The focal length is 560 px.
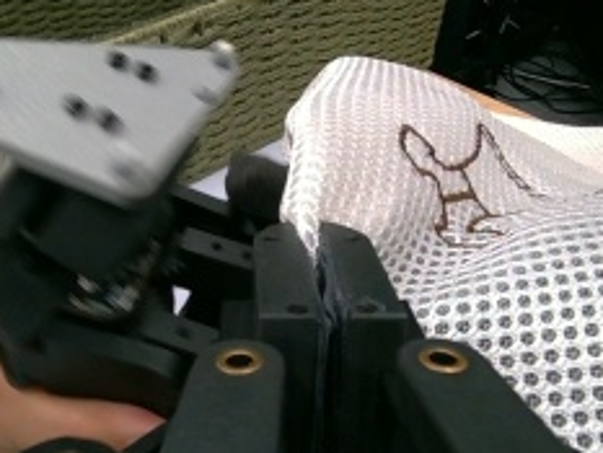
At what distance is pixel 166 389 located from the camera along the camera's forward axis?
0.485 feet

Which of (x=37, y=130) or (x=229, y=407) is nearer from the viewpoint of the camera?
(x=229, y=407)

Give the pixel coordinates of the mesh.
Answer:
(539, 257)

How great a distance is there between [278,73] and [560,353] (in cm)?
31.3

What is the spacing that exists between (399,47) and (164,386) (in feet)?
1.294

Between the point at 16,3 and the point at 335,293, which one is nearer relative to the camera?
the point at 335,293

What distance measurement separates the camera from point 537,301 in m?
0.131

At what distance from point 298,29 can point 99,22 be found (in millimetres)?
253

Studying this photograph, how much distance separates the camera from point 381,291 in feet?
0.276

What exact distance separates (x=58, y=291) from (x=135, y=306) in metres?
0.021

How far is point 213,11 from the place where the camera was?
327 mm

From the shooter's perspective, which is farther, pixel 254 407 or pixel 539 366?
pixel 539 366

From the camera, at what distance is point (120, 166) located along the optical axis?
0.356 feet

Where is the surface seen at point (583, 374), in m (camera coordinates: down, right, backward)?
(0.030, 0.057, -0.117)

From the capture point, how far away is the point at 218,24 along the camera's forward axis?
13.18 inches

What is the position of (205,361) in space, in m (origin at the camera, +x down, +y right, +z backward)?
(0.017, -0.012, -0.069)

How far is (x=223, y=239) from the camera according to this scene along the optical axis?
180 millimetres

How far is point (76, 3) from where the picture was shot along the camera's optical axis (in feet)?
1.666
